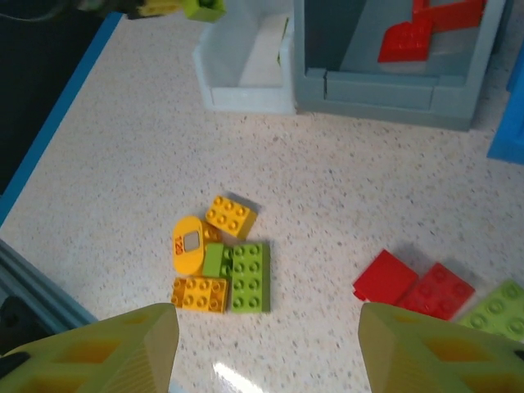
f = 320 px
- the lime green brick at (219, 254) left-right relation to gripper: left
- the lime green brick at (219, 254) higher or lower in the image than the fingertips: higher
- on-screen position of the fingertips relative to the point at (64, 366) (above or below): above
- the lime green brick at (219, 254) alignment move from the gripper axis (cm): 4.5 left; 11.2 down
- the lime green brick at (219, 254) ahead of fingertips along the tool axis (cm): 18.6
